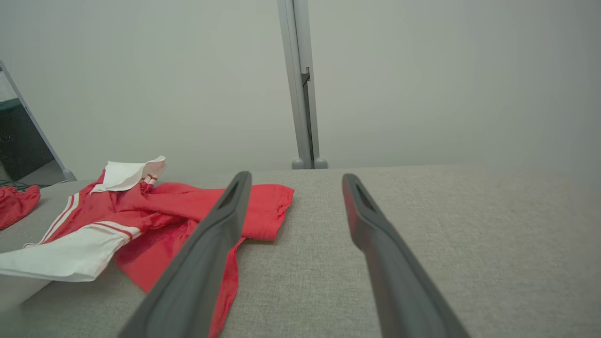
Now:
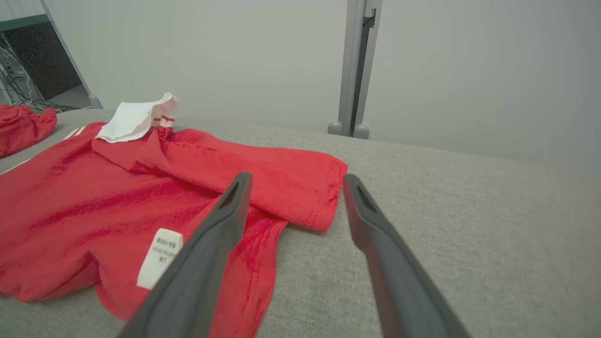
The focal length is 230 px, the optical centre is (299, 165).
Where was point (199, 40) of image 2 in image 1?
[168, 108]
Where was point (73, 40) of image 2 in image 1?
[47, 121]
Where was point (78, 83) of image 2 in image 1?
[49, 160]
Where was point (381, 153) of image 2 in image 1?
[324, 177]
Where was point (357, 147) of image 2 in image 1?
[306, 176]
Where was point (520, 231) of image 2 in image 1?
[423, 215]
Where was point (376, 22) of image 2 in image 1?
[311, 76]
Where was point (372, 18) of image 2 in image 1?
[307, 74]
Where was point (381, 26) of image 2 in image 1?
[317, 79]
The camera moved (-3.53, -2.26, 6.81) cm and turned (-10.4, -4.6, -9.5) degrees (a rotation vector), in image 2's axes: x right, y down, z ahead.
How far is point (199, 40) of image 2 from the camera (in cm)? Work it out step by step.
Match in image 1: (168, 108)
Lens distortion: small
Without the rotation = (168, 108) rotated by (10.4, 4.6, 9.5) degrees = (198, 44)
Shift in y = 44 - 40 = 4 px, too small to triangulate
Estimated depth ≈ 60.7 cm
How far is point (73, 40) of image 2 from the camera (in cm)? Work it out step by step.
Match in image 1: (47, 121)
Lens distortion: too large to triangulate
Estimated depth ≈ 74.7 cm
